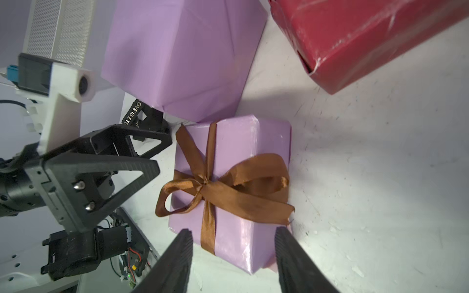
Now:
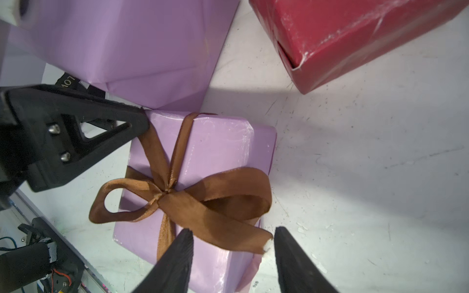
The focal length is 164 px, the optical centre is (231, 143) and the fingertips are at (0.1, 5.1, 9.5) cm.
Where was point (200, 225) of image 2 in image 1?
[235, 205]
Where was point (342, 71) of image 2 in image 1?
[369, 68]
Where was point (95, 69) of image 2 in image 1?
[155, 97]
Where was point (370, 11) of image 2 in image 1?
[379, 12]
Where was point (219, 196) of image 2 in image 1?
[245, 180]
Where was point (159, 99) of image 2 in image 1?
[200, 113]
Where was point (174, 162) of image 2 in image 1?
[208, 160]
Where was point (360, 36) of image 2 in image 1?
[375, 35]
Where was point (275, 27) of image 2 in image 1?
[294, 38]
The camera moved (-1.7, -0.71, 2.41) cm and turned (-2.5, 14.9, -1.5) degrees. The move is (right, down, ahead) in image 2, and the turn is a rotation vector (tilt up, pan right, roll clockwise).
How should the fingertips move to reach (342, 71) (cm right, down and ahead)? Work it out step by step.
Match in image 1: (369, 68)
Lens distortion: small
Without the rotation = (369, 68) rotated by (2.5, -14.9, 1.5) degrees = (311, 74)
Parallax in x = 311 − 342 = -31 px
Pixels from centre = 311 − 231 = 80 px
Depth = (focal length × move right − pixels from centre × move ahead) ÷ parallax = (164 × (-1.7) − 80 × 2.41) ÷ (-31) = (-278.8 − 192.8) ÷ (-31) = -471.6 ÷ (-31) = 15.2 cm
Right of the camera ≈ 10.3 cm
Down from the camera ≈ -6.2 cm
From the fingertips = (right, down, depth) − fingertips = (10.3, -6.2, 15.2) − (0.1, 5.1, 9.5) = (10.2, -11.3, 5.7) cm
Between the fingers? no
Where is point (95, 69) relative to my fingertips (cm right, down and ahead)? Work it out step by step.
Match in image 1: (155, 97)
Lens distortion: small
Without the rotation = (155, 97) rotated by (2.5, -14.9, 1.5) degrees = (94, 77)
Parallax in y = 77 − 69 = 8 px, too small to triangulate
Depth by eye ≈ 11.6 cm
Right of the camera ≈ -9.7 cm
Down from the camera ≈ -4.8 cm
From the fingertips = (right, down, depth) − fingertips = (-9.7, -4.8, 11.6) − (0.1, 5.1, 9.5) = (-9.8, -9.9, 2.1) cm
Between the fingers? no
